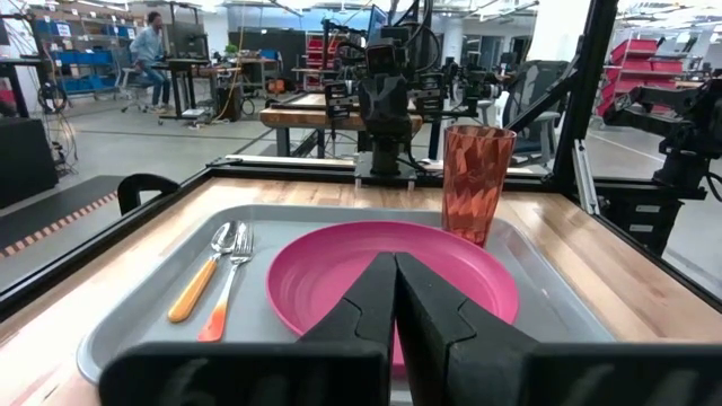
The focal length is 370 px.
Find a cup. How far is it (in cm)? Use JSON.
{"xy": [480, 146], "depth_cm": 44.5}
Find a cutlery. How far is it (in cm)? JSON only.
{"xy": [211, 333], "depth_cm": 33.2}
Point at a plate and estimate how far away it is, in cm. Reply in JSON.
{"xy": [319, 264], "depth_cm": 43.2}
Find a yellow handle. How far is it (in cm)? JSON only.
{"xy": [186, 300], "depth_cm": 37.0}
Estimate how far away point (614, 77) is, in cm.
501.4
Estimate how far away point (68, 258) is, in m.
0.424
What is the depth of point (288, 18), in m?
5.013
